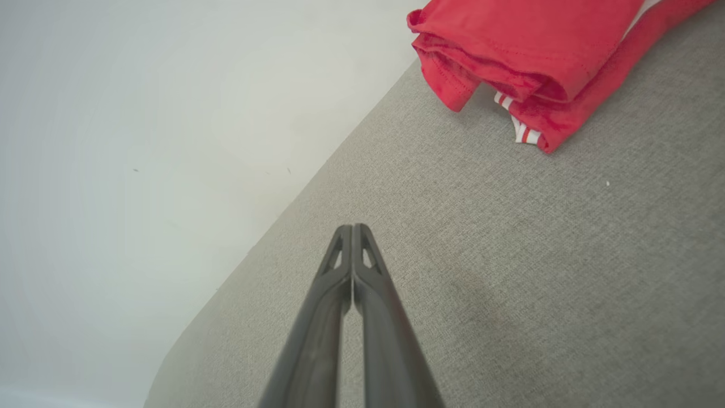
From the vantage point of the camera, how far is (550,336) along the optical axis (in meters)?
0.128

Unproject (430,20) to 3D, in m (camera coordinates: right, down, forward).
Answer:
(0.053, -0.161, 0.217)

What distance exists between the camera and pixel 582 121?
15.4cm

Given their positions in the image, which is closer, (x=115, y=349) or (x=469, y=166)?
(x=469, y=166)

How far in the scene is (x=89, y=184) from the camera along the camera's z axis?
0.554 metres

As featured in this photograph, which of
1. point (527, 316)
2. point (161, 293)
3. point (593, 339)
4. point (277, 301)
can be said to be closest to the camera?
point (593, 339)

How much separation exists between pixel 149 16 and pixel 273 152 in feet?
0.967

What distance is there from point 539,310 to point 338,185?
10.68 inches

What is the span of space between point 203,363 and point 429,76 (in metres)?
0.445

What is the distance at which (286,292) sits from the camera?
0.309m

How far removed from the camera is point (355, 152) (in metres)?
0.381

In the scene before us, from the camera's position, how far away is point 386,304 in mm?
71

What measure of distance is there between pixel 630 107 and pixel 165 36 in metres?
0.631

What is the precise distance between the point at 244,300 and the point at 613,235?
1.311ft

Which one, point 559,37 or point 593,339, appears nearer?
point 593,339

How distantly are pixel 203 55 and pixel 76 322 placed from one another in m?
0.779

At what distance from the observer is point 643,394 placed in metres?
0.100

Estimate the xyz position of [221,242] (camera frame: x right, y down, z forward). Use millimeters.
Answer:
(-350, 43, 686)

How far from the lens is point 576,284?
0.130 metres

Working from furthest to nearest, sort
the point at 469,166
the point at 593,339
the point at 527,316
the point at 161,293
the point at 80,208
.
the point at 161,293 > the point at 80,208 > the point at 469,166 > the point at 527,316 > the point at 593,339

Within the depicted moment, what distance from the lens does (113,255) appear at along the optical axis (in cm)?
64.2

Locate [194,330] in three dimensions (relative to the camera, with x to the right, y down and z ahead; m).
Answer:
(-0.312, 0.195, 0.510)
